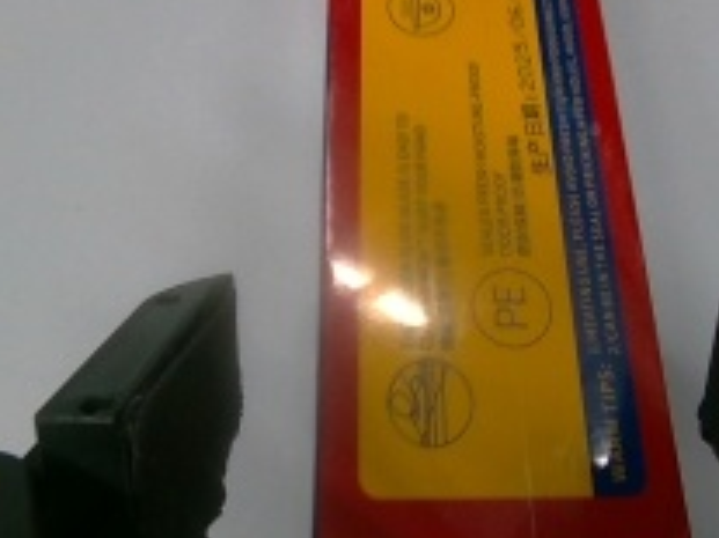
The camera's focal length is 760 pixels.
Give me the range from the camera to the box at <488, 310>. Report lengths in cm. A rough figure will do.
Answer: approximately 12 cm
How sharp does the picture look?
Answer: Rather soft and blurry
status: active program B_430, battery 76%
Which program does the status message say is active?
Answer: B_430
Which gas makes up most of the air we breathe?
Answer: Nitrogen
Which is closer to where the photo was taken from, the point at <345, 355> or the point at <217, 390>?
Answer: the point at <217, 390>
How far is the point at <428, 331> from me, looking through this camera, in cm? A rough figure will do.
Answer: approximately 11 cm
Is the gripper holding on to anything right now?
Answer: No, it looks open and empty.
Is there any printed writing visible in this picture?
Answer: Yes, there is.
